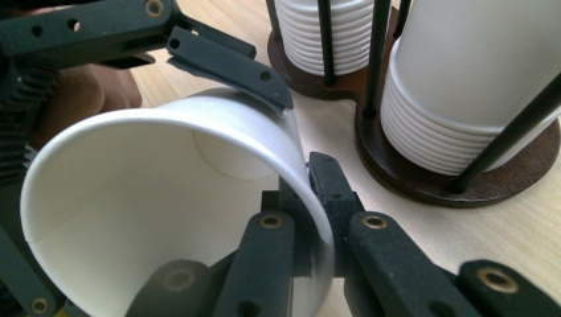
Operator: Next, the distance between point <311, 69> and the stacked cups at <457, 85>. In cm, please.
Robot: I'd say 10.8 centimeters.
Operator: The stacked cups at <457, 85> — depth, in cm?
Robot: It's about 10.8 centimeters away.
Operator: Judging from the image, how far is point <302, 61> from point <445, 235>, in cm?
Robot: approx 13.9 centimeters
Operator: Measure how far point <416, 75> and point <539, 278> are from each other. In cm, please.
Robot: My estimate is 11.3 centimeters.
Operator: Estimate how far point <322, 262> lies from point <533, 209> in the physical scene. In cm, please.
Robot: They're about 14.7 centimeters apart.
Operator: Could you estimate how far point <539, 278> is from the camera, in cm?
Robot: That's 13.5 centimeters.
